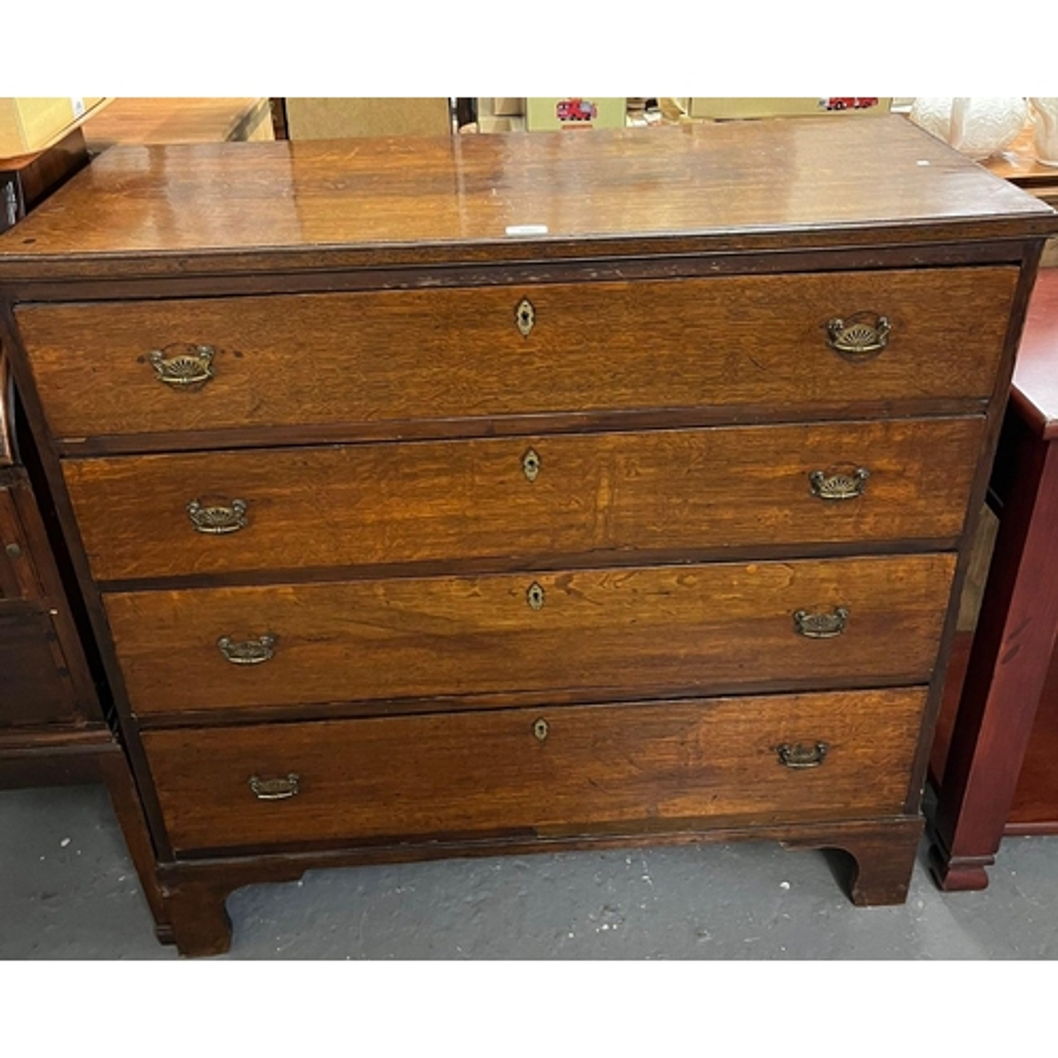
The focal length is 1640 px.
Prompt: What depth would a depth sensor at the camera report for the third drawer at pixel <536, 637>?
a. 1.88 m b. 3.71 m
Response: a. 1.88 m

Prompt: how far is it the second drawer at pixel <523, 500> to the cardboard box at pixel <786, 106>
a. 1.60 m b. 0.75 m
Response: b. 0.75 m

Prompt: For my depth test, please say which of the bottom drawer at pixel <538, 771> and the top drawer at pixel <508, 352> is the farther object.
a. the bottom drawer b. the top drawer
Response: a. the bottom drawer

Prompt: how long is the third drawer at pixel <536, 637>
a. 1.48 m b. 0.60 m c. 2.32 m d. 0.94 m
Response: d. 0.94 m

